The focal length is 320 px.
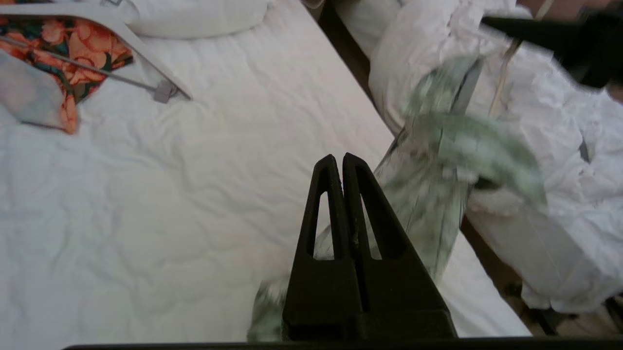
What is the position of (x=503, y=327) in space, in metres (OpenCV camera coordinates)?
(0.383, 0.292, 0.624)

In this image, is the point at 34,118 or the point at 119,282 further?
the point at 34,118

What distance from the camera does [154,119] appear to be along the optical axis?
64.4cm

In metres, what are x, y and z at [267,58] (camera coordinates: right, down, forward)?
(-0.121, -0.341, 0.874)

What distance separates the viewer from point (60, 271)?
439mm

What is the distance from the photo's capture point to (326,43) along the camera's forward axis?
1030 millimetres

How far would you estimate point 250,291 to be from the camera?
1.649 feet

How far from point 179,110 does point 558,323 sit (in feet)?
5.222

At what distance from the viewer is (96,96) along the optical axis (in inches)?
24.85

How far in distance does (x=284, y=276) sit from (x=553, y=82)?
111.5cm

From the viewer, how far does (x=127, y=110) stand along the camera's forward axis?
63.6cm

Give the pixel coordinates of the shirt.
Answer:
(438, 170)

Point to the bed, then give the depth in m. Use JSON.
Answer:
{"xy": [146, 194], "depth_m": 0.545}

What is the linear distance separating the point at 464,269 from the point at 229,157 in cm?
54.5

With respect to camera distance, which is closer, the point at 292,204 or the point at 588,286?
the point at 292,204

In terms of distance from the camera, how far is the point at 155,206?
0.537 metres

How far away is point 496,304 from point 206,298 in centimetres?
57.7

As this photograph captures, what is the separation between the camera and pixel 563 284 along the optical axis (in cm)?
98.9
